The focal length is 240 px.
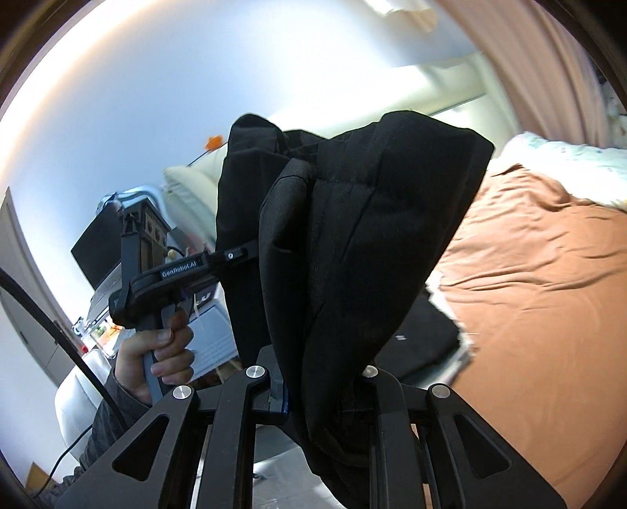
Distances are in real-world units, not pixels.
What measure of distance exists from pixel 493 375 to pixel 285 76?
1.151 m

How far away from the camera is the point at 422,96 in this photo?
2.960 feet

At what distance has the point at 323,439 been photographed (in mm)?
73

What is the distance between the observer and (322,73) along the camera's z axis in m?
0.815

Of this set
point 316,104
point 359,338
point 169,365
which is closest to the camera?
point 359,338

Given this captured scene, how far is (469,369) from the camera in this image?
28.7 centimetres

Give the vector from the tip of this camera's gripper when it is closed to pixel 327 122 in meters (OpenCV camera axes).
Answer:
(0.069, -0.574, 0.669)

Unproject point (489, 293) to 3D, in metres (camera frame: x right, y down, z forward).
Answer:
(0.354, 0.052, 0.383)

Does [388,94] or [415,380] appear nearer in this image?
[415,380]

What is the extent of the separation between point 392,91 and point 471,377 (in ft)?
3.677

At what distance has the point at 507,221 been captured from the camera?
19.80 inches

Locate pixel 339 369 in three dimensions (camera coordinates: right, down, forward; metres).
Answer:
(0.009, 0.029, 0.066)

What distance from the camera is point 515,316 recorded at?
30.2cm

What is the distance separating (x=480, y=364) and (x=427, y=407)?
328mm

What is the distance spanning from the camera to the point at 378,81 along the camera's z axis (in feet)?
2.702

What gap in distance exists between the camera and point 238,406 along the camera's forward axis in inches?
2.45

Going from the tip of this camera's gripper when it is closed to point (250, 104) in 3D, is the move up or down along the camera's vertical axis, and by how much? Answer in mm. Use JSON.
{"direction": "up", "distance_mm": 680}

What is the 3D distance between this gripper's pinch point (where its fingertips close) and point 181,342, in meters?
0.146

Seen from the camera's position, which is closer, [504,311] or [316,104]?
[504,311]

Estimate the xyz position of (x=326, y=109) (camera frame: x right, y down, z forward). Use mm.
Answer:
(69, -594, 788)

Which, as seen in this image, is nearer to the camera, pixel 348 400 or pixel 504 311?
pixel 348 400

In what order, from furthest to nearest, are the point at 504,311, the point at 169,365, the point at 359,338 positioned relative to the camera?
1. the point at 504,311
2. the point at 169,365
3. the point at 359,338

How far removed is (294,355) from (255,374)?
17 millimetres

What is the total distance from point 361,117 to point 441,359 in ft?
2.948

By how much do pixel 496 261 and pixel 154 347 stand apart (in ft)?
2.048

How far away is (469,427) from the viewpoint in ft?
0.156

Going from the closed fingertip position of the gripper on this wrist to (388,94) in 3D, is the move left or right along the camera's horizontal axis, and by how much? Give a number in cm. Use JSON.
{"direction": "right", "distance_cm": 35.7}
